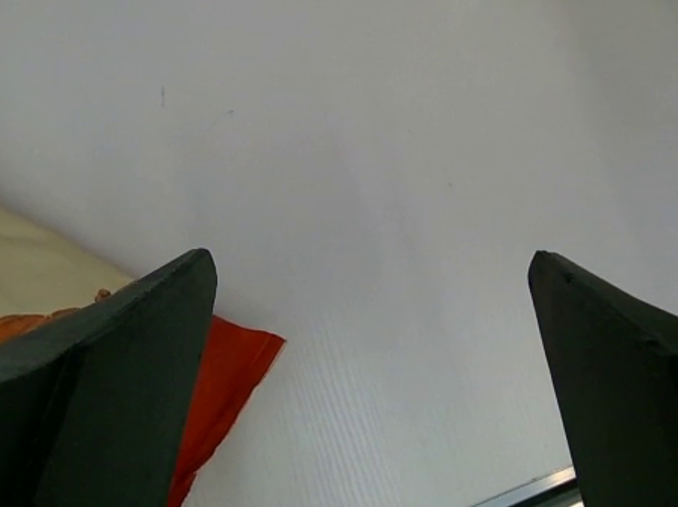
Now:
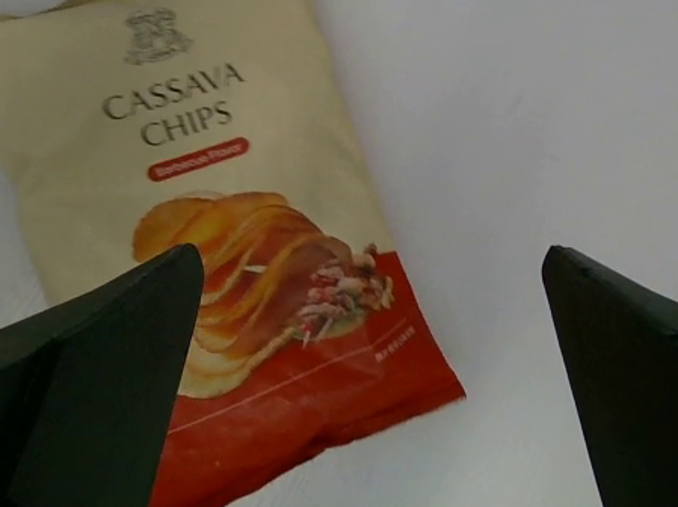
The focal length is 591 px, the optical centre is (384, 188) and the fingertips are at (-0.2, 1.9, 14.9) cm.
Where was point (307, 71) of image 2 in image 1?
out of view
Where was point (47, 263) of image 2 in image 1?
out of view
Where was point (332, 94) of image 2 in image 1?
out of view
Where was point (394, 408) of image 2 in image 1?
[232, 397]
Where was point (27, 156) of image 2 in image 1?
out of view
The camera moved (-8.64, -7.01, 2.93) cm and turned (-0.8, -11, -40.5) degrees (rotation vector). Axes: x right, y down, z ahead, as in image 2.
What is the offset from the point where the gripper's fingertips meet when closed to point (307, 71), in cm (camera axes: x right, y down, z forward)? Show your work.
Match in image 1: out of view, so can't triangulate
Estimated depth ≈ 30.7 cm
Right of the camera = (x - centre x) * depth / focal length = (307 - 384) * 30.7 / 591 = -4.0 cm
Down from the camera = (y - centre y) * depth / focal length = (71 - 188) * 30.7 / 591 = -6.1 cm
Offset = (right, down, depth) - fingertips = (-4.0, -6.1, 30.7) - (-0.2, 1.9, 14.9) = (-3.8, -8.0, 15.8) cm
Is that point where the fingertips would close? no
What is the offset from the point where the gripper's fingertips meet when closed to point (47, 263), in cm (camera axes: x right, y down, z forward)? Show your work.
Match in image 1: out of view, so can't triangulate
Estimated depth ≈ 27.4 cm
Right of the camera ≈ -15.8 cm
Down from the camera ≈ 3.5 cm
Offset = (right, down, depth) - fingertips = (-15.8, 3.5, 27.4) - (-0.2, 1.9, 14.9) = (-15.6, 1.6, 12.5) cm
Is that point where the fingertips would close? no
